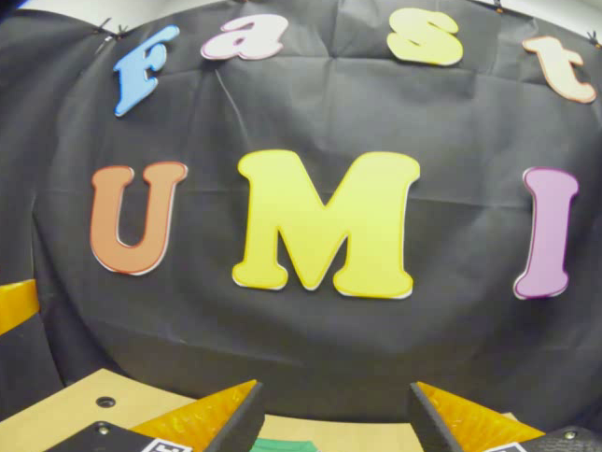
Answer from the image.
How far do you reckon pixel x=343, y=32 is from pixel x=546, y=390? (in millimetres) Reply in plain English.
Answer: The distance of pixel x=343, y=32 from pixel x=546, y=390 is about 1151 millimetres.
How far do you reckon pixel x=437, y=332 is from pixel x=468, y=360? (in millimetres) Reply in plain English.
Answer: The distance of pixel x=437, y=332 from pixel x=468, y=360 is about 112 millimetres.
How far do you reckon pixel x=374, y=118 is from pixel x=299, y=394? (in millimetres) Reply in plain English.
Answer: The distance of pixel x=374, y=118 from pixel x=299, y=394 is about 685 millimetres.
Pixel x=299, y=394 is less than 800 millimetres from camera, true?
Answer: Yes
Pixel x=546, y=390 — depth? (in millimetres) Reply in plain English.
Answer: The camera is separated from pixel x=546, y=390 by 421 millimetres.
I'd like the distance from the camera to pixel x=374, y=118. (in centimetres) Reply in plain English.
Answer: Pixel x=374, y=118 lies at roughly 57.8 centimetres from the camera.
